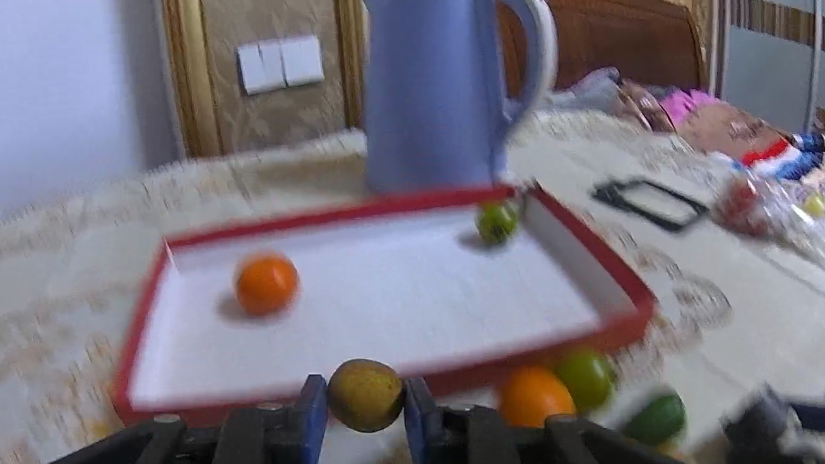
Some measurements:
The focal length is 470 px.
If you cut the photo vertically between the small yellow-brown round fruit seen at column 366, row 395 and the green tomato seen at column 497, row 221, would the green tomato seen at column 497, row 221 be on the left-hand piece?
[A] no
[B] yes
A
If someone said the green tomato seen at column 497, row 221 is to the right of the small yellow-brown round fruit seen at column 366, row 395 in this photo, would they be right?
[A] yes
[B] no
A
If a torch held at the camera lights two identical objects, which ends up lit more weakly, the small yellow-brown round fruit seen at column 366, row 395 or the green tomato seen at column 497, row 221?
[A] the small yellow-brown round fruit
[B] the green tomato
B
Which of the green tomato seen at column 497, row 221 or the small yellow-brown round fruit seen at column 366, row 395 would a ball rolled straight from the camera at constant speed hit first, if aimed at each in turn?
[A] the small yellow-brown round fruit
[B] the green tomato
A
